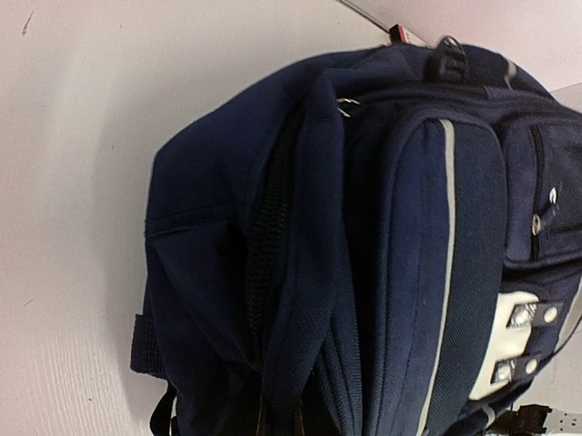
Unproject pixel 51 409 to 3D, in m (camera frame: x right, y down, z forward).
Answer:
(-0.160, 0.136, 0.141)

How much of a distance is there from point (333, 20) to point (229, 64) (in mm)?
197

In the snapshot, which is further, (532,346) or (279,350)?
(532,346)

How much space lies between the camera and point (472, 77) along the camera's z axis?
0.594 ft

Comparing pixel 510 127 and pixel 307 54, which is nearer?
pixel 510 127

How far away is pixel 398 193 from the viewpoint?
0.112 metres

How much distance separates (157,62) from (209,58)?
1.92 inches

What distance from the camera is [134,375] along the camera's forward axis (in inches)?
7.09

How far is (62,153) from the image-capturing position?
17.4 centimetres

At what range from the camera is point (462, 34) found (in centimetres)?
46.4

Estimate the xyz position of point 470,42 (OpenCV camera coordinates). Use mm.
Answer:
(377, -343, 480)

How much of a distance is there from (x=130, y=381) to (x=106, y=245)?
0.098m

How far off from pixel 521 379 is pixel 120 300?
354mm

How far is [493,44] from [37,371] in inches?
31.97

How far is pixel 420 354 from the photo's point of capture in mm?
120

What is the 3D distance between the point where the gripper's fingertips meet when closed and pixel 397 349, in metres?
0.048

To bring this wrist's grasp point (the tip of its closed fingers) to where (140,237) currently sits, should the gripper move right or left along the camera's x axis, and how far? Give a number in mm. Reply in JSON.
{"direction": "left", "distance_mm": 100}

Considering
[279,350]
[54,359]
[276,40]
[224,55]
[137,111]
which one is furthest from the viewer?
[276,40]

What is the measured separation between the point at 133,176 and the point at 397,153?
175 mm

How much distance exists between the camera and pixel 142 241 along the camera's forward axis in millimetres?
201

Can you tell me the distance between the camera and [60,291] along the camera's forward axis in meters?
0.163

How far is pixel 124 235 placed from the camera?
19.4cm

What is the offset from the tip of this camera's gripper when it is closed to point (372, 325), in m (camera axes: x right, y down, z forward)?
(0.032, -0.011, 0.011)

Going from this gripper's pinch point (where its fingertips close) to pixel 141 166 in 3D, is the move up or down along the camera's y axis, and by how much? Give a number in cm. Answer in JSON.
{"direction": "up", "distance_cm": 8.5}

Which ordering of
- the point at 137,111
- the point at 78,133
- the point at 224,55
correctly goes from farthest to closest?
1. the point at 224,55
2. the point at 137,111
3. the point at 78,133

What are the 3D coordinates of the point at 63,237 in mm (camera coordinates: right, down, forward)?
(-146, 17, 169)

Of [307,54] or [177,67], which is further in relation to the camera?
[307,54]
